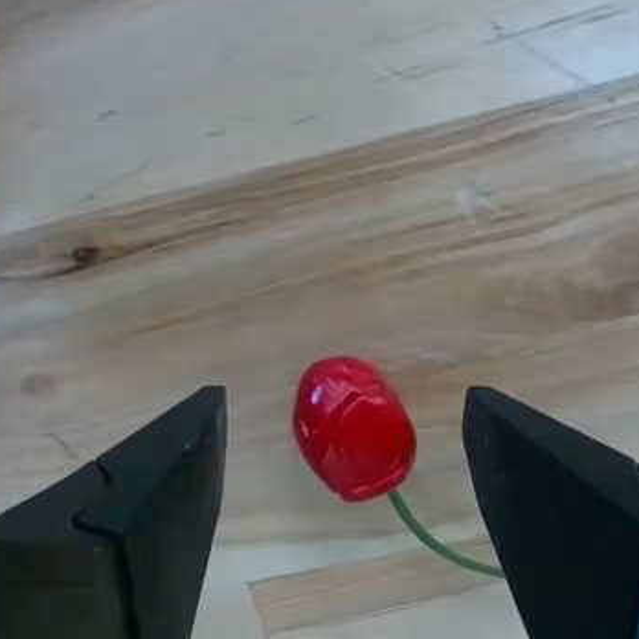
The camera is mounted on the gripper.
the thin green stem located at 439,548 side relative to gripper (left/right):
right
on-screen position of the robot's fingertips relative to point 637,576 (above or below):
above
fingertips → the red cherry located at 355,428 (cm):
0.8
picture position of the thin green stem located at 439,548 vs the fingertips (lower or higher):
lower
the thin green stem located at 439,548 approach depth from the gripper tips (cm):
1.0
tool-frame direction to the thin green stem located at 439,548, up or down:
down
